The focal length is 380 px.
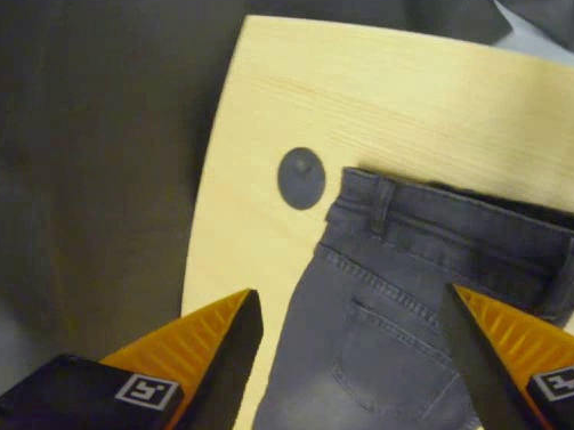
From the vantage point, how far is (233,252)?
1.206 ft

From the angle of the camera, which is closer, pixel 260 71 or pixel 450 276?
pixel 450 276

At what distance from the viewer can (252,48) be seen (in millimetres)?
320

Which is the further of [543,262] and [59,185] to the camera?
[59,185]

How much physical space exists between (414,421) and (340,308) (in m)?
0.124

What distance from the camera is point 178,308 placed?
0.466m

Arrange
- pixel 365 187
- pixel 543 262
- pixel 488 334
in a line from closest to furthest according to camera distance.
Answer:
pixel 488 334 → pixel 543 262 → pixel 365 187

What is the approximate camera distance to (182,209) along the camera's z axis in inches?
15.97

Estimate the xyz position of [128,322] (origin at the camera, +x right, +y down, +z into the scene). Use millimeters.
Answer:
(-202, 161, 419)

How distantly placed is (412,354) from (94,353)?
38.7cm

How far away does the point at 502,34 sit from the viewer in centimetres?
65.3

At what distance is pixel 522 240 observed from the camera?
17.1cm

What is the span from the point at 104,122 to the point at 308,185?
20.1 cm

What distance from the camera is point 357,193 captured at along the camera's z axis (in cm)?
25.4

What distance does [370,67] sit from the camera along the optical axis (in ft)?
0.779

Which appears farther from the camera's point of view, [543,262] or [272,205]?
[272,205]

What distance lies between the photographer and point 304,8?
0.341m

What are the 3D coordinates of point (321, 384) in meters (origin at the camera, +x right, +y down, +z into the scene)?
(0.023, 0.173, 0.294)

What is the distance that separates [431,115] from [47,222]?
13.96 inches

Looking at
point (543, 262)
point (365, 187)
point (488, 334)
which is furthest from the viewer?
point (365, 187)

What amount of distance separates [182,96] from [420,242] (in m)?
0.272

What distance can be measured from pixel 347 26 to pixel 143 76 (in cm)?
19.5

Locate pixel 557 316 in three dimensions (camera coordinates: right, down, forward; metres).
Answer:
(0.143, 0.073, 0.156)
